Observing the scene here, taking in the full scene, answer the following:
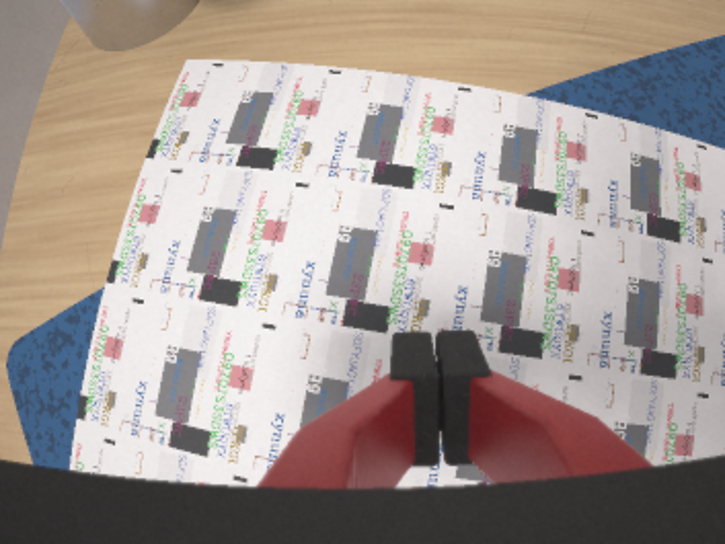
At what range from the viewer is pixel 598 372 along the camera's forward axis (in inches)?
6.42

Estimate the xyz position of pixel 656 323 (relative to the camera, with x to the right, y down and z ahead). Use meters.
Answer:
(0.109, 0.018, 0.166)

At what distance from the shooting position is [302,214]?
18.7 centimetres

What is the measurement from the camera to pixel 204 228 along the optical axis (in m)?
0.189

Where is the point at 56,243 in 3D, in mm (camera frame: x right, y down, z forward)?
(-134, -14, 195)

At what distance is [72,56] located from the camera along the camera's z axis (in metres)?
0.226

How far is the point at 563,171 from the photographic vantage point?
185 millimetres

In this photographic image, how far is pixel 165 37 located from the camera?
0.726ft

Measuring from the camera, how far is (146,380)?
0.572ft

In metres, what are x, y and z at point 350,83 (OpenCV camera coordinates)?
(-0.006, -0.079, 0.202)

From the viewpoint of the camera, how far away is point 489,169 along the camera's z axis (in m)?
0.187

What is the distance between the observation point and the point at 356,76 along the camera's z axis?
0.203 meters
